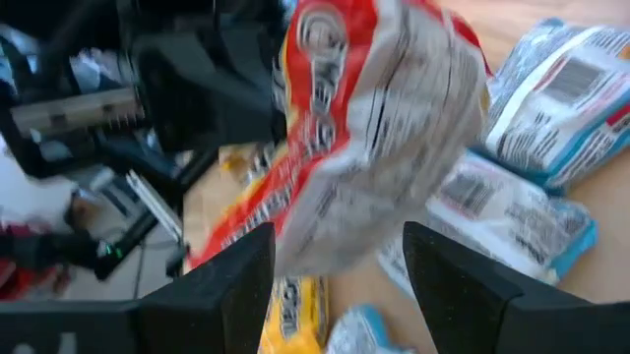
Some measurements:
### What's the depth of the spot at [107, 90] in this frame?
160 mm

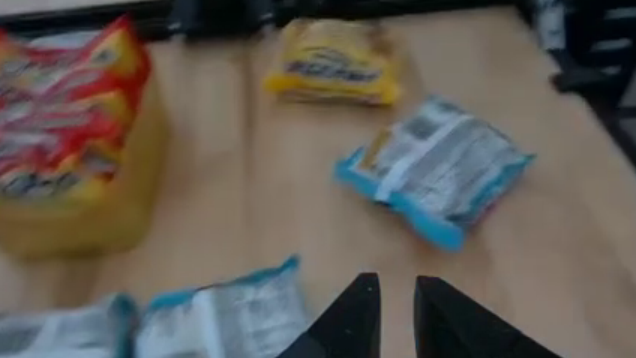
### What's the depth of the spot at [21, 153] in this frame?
338 mm

